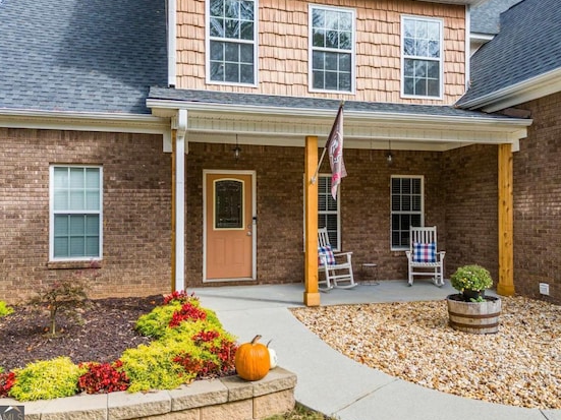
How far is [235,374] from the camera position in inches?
137

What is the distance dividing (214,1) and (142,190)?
3303 millimetres

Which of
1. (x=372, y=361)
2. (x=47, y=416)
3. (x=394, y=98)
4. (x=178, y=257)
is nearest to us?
(x=47, y=416)

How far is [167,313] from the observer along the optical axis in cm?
490

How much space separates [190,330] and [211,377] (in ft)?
3.31

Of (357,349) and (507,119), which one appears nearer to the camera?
(357,349)

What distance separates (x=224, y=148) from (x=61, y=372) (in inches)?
215

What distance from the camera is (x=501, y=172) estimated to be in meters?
7.30

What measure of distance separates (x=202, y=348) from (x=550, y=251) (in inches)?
221

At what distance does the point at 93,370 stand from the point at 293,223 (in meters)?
5.49

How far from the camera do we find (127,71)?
758cm

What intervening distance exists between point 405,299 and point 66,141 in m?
5.81

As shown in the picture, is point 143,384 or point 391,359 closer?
point 143,384

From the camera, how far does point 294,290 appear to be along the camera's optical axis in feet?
25.1

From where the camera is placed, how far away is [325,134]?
6.52 m

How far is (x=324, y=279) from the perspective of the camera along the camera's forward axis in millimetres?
8382

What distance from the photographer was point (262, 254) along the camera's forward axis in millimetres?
8192

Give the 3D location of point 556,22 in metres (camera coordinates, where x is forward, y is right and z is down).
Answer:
(7.73, 4.86, -3.30)

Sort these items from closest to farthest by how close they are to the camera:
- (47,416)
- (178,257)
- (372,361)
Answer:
(47,416) → (372,361) → (178,257)

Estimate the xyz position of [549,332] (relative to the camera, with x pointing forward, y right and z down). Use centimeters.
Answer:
(527, 323, 147)

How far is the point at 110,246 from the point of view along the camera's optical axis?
6.87 m

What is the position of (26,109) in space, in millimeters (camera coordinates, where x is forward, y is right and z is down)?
(6371, -3637, -1446)

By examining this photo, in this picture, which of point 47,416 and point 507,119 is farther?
point 507,119
